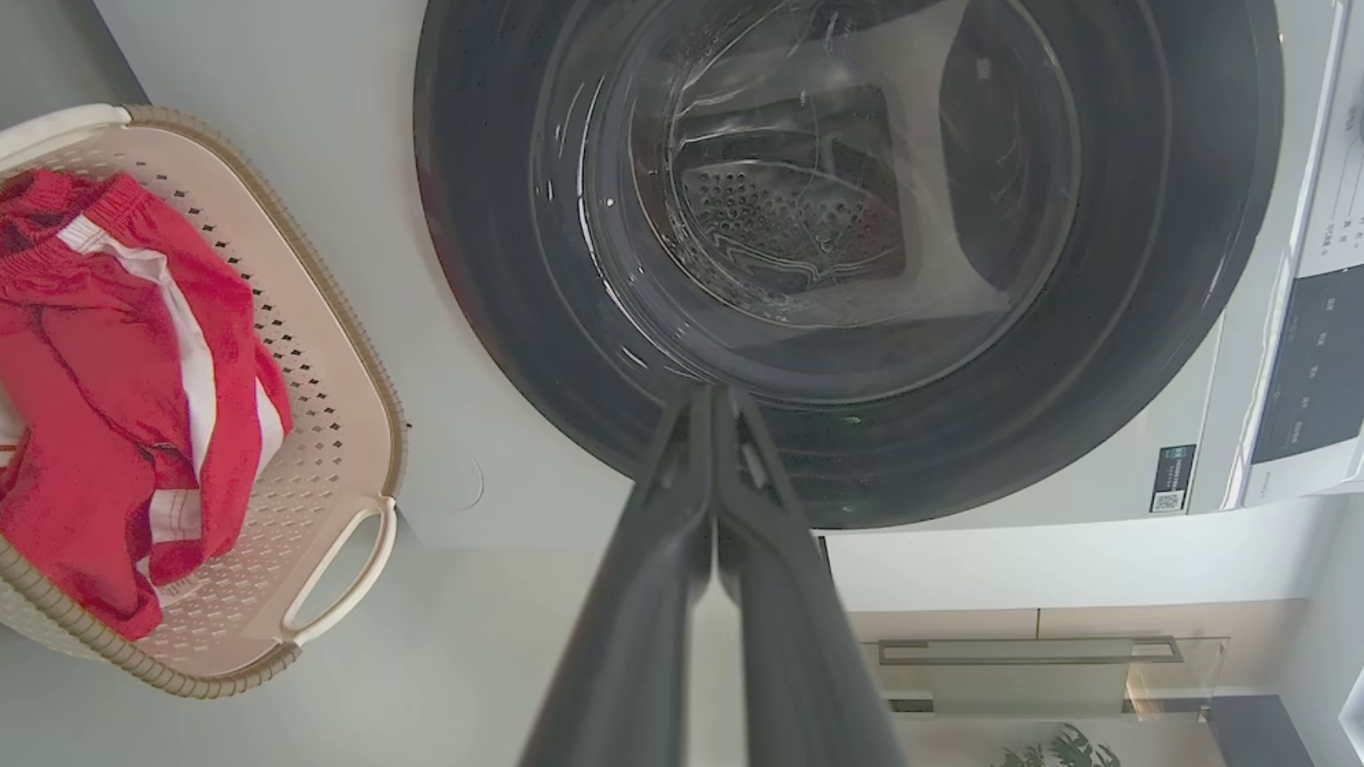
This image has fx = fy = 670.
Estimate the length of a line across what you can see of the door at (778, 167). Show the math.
Real size ≈ 41.4 cm
Opposite edges: (418, 167), (1274, 167)
Size in pixels = 1274 - 418 = 856 px
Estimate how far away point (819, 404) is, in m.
0.461
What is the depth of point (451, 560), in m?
0.570
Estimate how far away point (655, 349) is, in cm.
46.8
